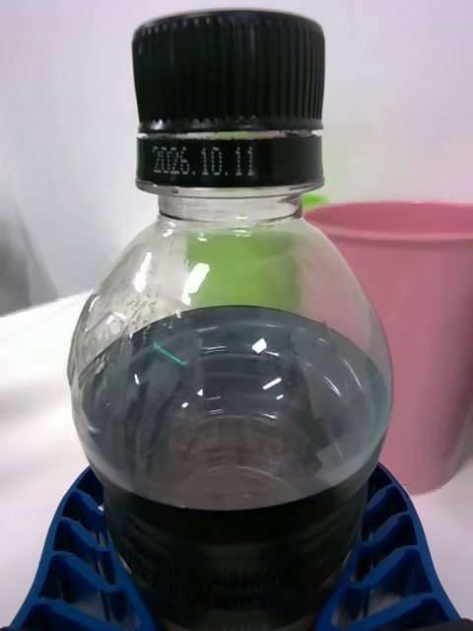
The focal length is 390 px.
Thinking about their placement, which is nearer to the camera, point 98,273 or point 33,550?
point 33,550

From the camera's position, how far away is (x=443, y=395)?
0.932 ft

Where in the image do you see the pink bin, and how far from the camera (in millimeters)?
(408, 335), 264 millimeters

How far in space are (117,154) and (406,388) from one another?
0.702 meters

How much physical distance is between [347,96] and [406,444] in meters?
0.348

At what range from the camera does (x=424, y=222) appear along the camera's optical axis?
1.178 ft

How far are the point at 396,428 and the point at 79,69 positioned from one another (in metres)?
0.848

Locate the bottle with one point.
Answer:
(232, 394)

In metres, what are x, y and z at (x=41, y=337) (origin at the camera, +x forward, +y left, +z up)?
(0.652, 0.322, -0.032)

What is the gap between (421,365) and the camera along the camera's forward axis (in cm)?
27.2

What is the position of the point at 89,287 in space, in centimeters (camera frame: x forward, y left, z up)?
(107.6, 39.8, 8.7)

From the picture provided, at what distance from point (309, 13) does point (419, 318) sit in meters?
0.357

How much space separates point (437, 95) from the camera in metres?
0.346

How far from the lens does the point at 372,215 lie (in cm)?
37.3

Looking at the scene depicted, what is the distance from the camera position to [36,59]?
854mm

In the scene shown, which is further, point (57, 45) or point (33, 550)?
point (57, 45)

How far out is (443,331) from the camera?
0.852 ft

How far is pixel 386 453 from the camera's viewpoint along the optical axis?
311mm

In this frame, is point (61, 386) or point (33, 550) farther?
point (61, 386)
